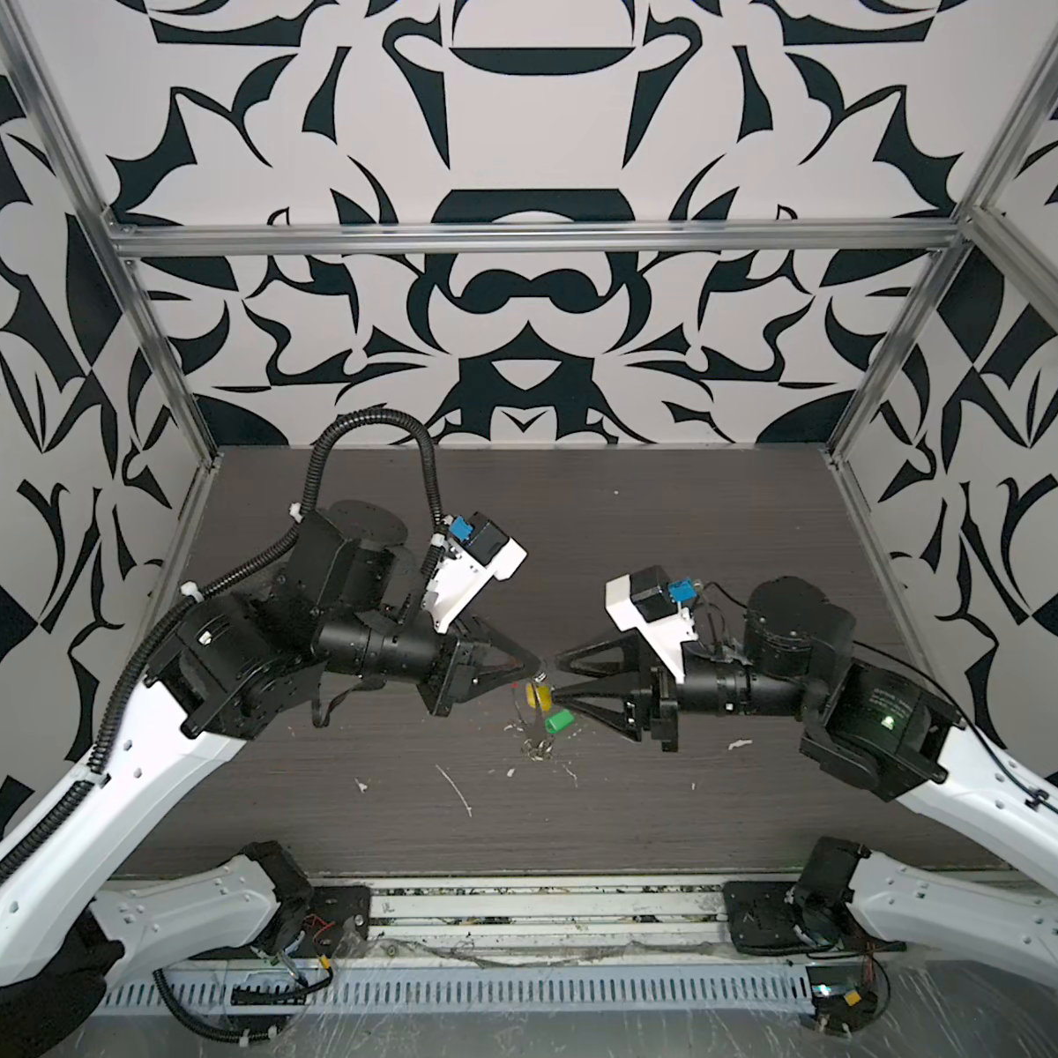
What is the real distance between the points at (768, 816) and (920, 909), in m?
0.257
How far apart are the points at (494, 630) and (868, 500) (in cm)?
96.2
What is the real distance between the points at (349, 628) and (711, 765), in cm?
60.2
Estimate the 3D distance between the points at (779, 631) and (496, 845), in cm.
50.7
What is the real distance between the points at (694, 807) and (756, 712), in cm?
38.5
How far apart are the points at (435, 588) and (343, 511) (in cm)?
9.9
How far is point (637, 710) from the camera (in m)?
0.538
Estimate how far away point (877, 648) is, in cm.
54.7
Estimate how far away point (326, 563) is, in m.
0.424
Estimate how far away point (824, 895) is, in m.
0.650
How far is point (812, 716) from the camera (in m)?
0.486
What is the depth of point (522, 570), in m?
0.520
